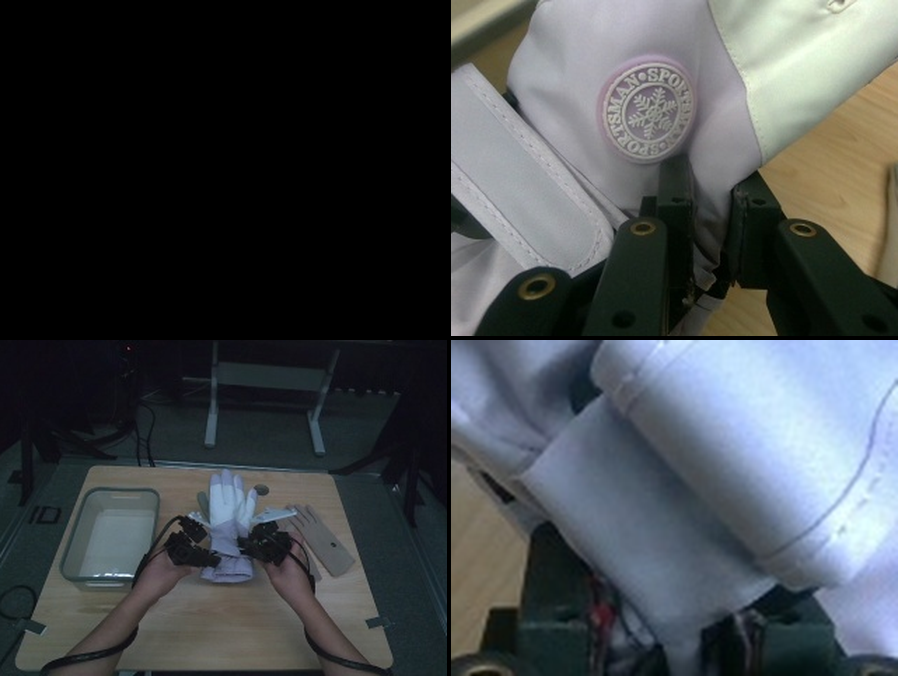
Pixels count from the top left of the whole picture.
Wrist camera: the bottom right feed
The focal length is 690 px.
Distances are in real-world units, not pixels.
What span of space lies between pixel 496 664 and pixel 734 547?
3.3 cm

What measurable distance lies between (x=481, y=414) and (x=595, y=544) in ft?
0.07

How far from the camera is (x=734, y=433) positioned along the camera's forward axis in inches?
3.05

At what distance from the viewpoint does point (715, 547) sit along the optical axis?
0.289 feet

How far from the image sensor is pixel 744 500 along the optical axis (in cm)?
7.9

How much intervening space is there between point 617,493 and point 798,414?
0.076 ft

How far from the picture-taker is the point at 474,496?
21.3cm

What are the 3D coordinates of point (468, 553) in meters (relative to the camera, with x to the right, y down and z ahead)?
(-0.064, 0.014, 0.206)

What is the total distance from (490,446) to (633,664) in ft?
0.12

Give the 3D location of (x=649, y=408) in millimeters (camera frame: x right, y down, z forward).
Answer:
(-3, -11, 79)

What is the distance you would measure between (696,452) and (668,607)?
0.071ft

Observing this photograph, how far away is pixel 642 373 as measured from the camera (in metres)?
0.08

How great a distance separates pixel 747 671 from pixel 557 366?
44 millimetres

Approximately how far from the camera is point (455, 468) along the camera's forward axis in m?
0.21

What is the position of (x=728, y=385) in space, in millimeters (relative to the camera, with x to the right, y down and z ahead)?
(6, -13, 79)

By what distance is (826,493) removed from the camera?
79mm

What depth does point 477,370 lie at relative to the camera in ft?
0.28

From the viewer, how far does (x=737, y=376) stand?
0.261 ft
